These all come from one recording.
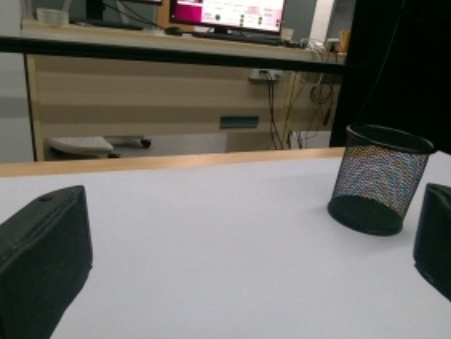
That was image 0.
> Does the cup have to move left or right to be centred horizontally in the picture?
Left.
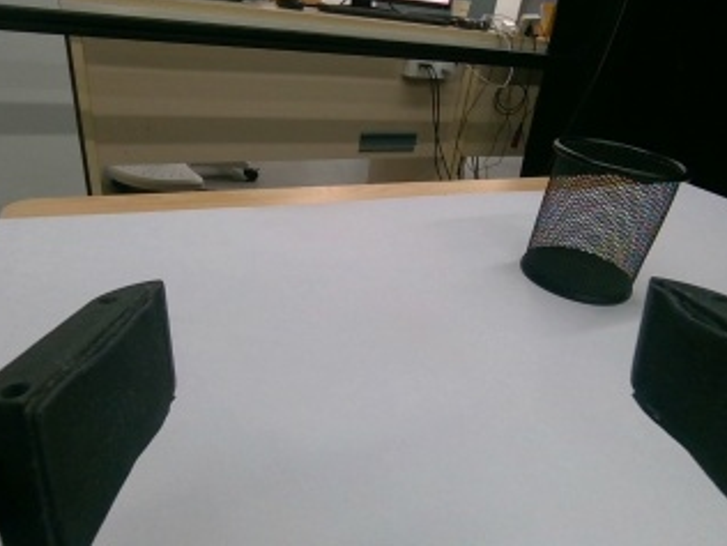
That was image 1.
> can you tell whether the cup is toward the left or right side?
Right.
